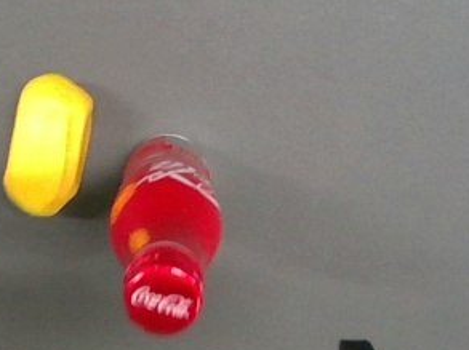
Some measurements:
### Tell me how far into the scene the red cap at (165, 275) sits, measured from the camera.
18.6 centimeters

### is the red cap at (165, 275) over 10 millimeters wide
yep

